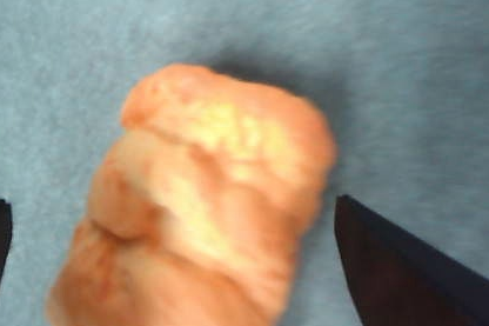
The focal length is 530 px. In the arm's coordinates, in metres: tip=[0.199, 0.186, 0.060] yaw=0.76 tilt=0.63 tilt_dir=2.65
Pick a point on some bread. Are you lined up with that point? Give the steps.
Bread: pixel (199, 219)
Going straight down, the gripper lands at: (177, 215)
Offset right in the picture ≈ 0.006 m
Offset up in the picture ≈ -0.001 m
Picture right, in the arm's axes = (cos(yaw), sin(yaw)) = (cos(0.76), sin(0.76)) = (0.725, 0.689)
Picture up, in the arm's axes = (-sin(yaw), cos(yaw)) = (-0.689, 0.725)
Move = offset right × picture right + offset up × picture up = 0.006 × (0.725, 0.689) + (-0.001) × (-0.689, 0.725) = (0.005, 0.003) m
New position = tip + move = (0.199, 0.186) + (0.005, 0.003) = (0.204, 0.189) m
Length of the move = √(0.005² + 0.003²) = 0.006 m
Lined up (within 0.02 m)? 0.006 < 0.02, so yes
